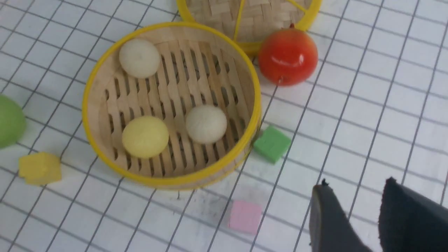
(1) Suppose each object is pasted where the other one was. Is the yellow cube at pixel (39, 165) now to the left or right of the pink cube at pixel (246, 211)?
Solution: right
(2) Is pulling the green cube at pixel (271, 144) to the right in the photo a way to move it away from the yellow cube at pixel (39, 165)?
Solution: yes
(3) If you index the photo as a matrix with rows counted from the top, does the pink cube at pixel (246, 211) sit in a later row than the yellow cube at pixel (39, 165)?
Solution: yes
